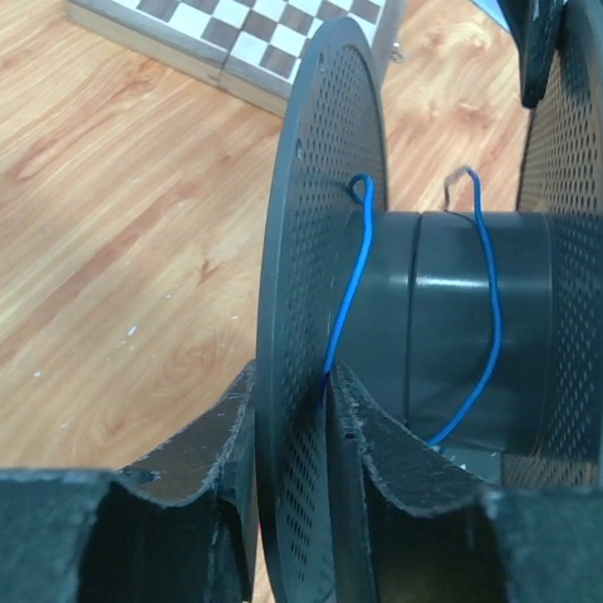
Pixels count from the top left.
(1) left or right to line up w/ the hub at pixel (440, 327)? Return JSON.
Solution: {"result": "right"}
(2) Where along the depth axis is the hub at pixel (440, 327), counting from the camera? I need it in cm. Return JSON.
Solution: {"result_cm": 16}
